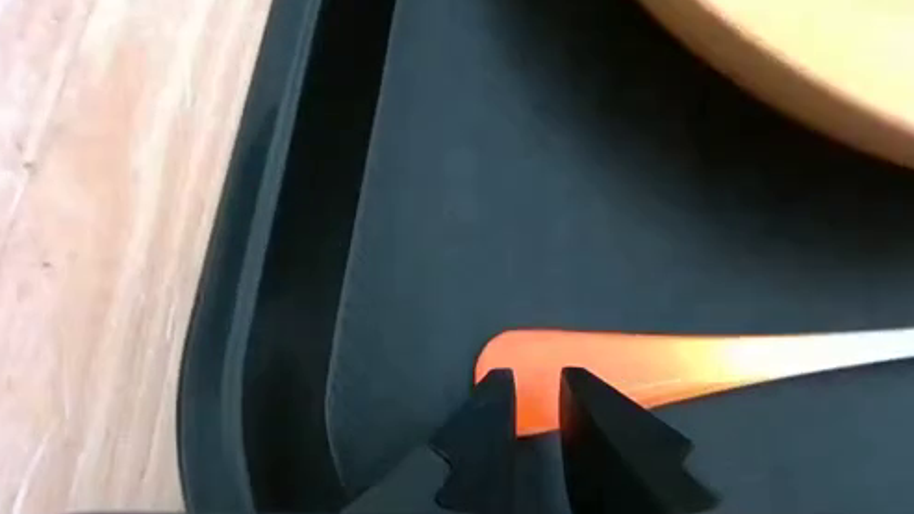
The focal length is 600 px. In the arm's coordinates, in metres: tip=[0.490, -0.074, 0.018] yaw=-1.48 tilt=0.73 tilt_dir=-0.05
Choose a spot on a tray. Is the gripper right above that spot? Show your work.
Tray: pixel (279, 268)
Going straight down, the gripper lands at: (519, 400)
Error right in the picture ~ -0.046 m
Error up in the picture ~ 0.020 m
Picture right, in the arm's axes = (cos(yaw), sin(yaw)) = (cos(-1.48), sin(-1.48)) = (0.091, -0.996)
Picture up, in the arm's axes = (-sin(yaw), cos(yaw)) = (0.996, 0.091)
Move = error right * picture right + error up * picture up = -0.046 * (0.091, -0.996) + 0.020 * (0.996, 0.091) = (0.016, 0.048) m
New position = tip + move = (0.490, -0.074) + (0.016, 0.048) = (0.506, -0.026) m
Length of the move = sqrt(0.016**2 + 0.048**2) = 0.051 m
Lined up (within 0.02 m)? 0.051 >= 0.02, so no
